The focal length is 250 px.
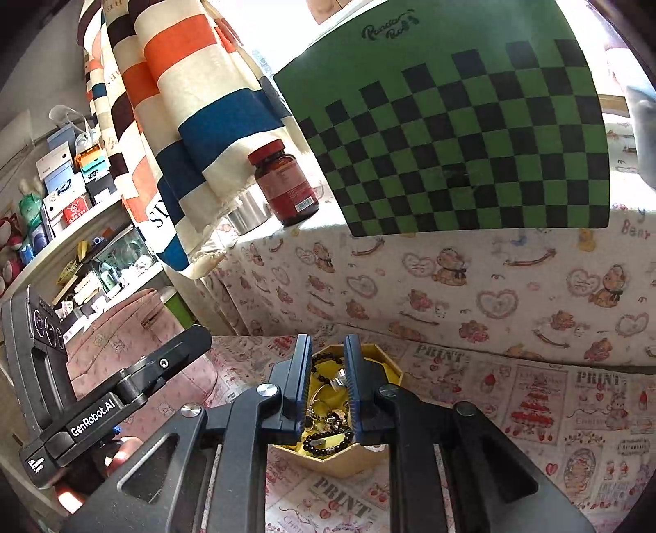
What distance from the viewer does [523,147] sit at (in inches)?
3.03

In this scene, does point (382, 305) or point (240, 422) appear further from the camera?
point (382, 305)

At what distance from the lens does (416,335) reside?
9.85 inches

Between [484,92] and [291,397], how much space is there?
5.76 inches

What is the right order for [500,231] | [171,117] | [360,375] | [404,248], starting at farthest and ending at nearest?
[171,117]
[404,248]
[500,231]
[360,375]

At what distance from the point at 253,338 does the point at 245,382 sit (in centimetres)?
11.8

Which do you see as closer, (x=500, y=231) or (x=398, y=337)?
(x=500, y=231)

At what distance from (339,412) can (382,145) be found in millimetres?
214

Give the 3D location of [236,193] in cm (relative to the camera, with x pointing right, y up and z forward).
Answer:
(-11.4, 10.3, 28.8)

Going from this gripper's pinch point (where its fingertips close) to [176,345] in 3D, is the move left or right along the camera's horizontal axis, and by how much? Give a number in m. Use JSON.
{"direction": "left", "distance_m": 0.092}

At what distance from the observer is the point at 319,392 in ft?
0.731

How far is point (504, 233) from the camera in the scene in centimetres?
13.0

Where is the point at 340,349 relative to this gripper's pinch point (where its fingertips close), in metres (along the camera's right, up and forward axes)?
(0.011, -0.036, 0.115)

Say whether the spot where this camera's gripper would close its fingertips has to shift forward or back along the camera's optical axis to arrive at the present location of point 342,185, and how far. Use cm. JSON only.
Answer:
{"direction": "forward", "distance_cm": 2.9}

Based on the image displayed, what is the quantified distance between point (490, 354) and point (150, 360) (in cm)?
27.0

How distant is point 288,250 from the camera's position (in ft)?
0.965

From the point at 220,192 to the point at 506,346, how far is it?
0.350m

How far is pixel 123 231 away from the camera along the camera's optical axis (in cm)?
99.9

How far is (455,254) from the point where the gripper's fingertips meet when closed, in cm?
11.0

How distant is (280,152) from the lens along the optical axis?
26.7 centimetres

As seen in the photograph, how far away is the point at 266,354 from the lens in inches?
14.80

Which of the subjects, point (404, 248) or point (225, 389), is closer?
point (404, 248)

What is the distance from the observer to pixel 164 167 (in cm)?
23.4

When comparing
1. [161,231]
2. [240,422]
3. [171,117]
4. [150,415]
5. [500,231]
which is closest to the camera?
[240,422]

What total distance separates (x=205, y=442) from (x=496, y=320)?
21.3cm

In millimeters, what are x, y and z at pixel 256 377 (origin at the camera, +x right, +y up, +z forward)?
(-101, -142, 325)

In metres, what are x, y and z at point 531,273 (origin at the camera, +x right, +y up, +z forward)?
(0.139, 0.002, 0.131)
